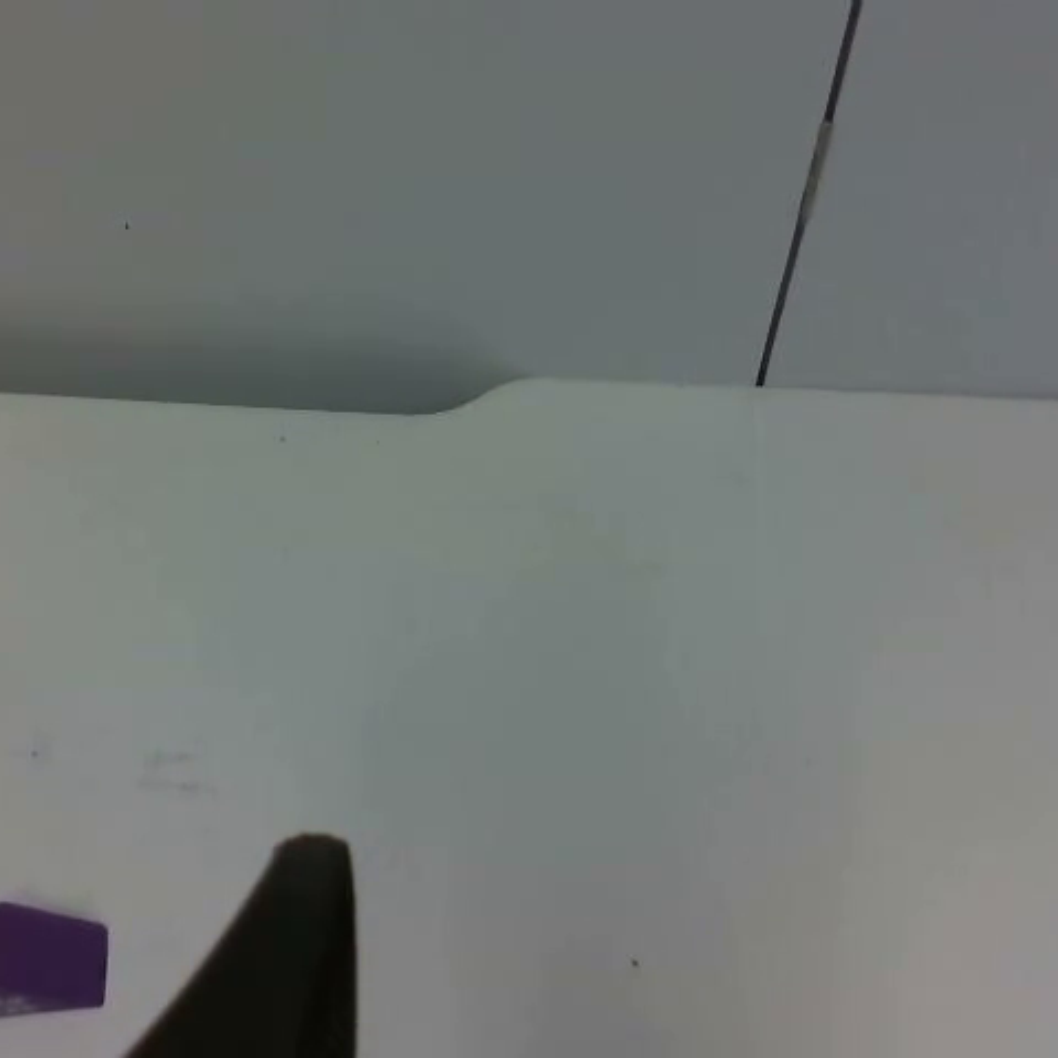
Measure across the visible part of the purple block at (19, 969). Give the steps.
Real size ≈ 3.7 cm
Edge pixels: (19, 907), (19, 1012)
Size in the image = 1012 - 907 = 105 px
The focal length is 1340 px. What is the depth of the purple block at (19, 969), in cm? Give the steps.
Distance = focal length × real size / size in the image = 1340 × 3.7 / 105 = 47.2 cm
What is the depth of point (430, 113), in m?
0.546
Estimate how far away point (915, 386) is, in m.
0.645
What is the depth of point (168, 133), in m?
0.567
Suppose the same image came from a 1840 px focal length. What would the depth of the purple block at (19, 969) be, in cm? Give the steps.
Distance = focal length × real size / size in the image = 1840 × 3.7 / 105 = 64.8 cm
